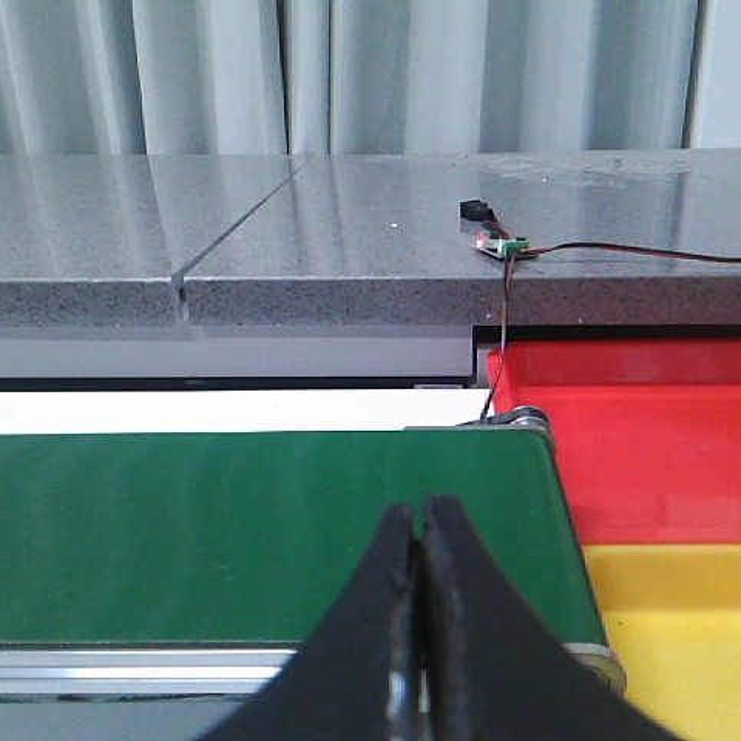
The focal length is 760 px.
In photo terms, if a rope tied to the red tray at 693,440 is pulled leftwards, does the red tray at 693,440 move away from the centre or toward the centre?
[A] away from the centre
[B] toward the centre

[B]

Which side of the frame should the arm head for if it wants to touch the red tray at 693,440: right or left?
[A] left
[B] right

[B]

